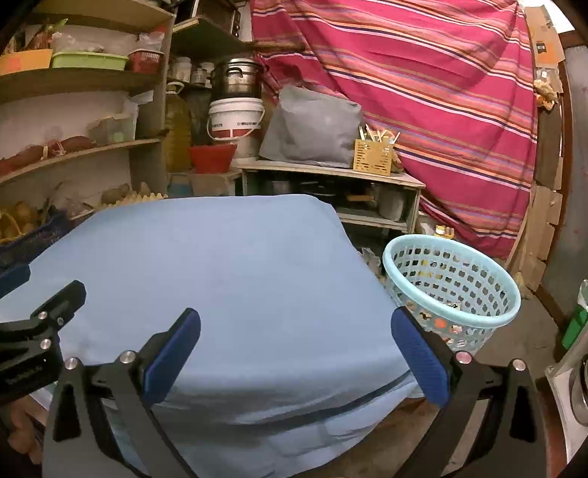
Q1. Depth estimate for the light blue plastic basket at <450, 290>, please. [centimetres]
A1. 40

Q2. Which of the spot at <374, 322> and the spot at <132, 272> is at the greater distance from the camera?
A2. spot at <132, 272>

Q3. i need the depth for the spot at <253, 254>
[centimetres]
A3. 37

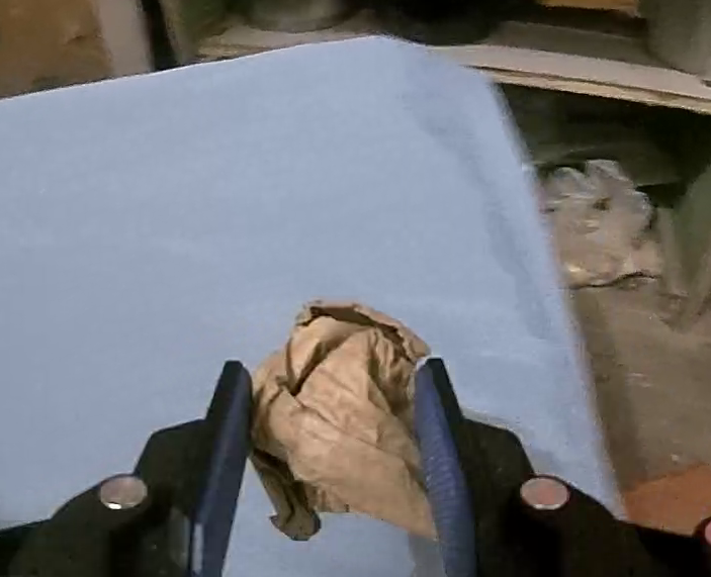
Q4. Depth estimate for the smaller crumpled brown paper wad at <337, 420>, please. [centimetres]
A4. 12

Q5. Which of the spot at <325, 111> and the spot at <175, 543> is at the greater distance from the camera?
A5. spot at <325, 111>

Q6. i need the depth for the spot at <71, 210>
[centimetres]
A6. 32

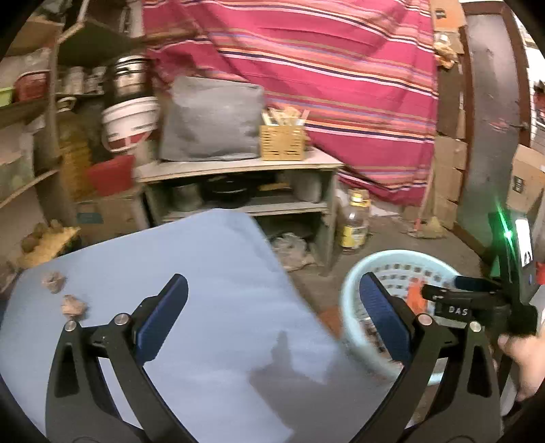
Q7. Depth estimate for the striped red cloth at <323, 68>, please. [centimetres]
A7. 89

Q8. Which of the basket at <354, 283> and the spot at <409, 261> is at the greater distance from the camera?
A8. spot at <409, 261>

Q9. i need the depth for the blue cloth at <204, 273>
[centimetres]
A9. 33

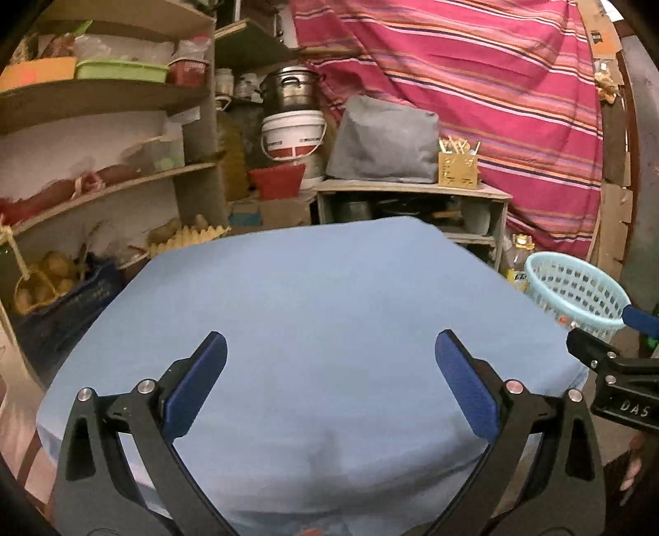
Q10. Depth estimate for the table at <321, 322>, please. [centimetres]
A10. 31

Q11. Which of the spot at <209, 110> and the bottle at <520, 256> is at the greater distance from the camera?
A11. bottle at <520, 256>

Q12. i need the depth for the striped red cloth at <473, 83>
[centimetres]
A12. 89

